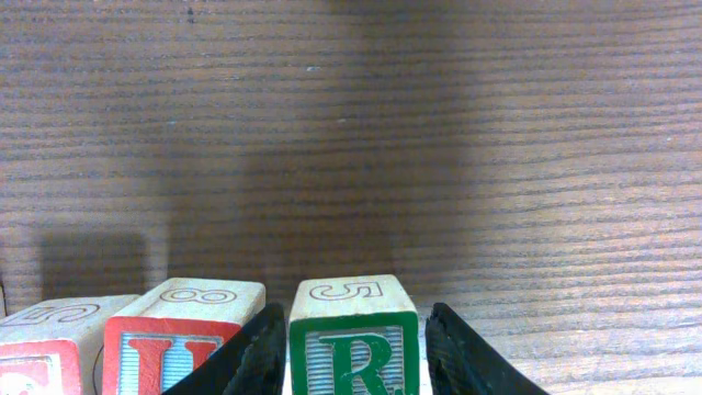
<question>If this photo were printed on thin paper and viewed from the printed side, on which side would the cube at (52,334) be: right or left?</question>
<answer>Left.</answer>
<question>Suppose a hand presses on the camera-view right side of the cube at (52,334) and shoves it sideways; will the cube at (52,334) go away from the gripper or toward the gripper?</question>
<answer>Away from the gripper.</answer>
